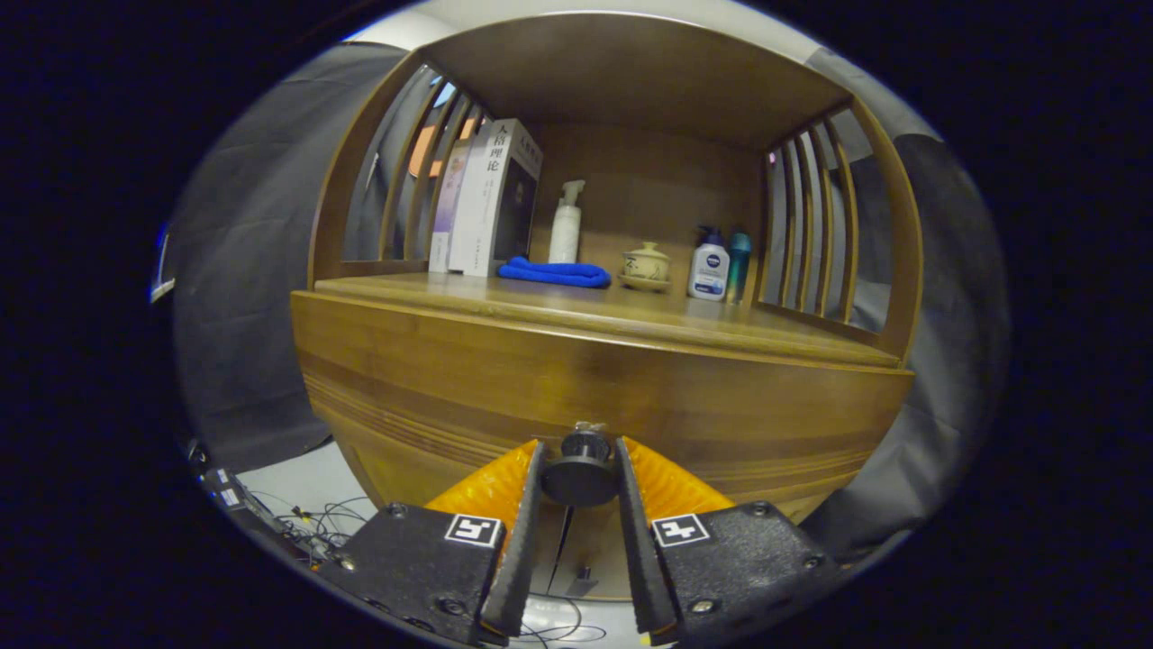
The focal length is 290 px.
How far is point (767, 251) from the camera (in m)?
0.42
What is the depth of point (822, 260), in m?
0.26
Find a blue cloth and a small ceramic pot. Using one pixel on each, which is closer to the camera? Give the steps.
Blue cloth: pixel (586, 276), depth ~ 35.9 cm
Small ceramic pot: pixel (646, 262), depth ~ 40.7 cm
Comparison: 35.9 < 40.7
Closer: blue cloth
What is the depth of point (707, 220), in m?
0.45
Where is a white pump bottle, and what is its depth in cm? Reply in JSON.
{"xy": [566, 222], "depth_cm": 43.4}
